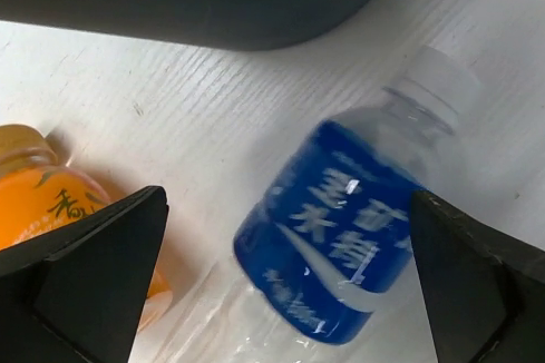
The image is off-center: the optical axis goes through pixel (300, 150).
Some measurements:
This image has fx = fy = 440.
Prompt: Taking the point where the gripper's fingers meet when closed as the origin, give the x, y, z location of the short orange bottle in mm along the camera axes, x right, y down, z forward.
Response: (-111, 3, 38)

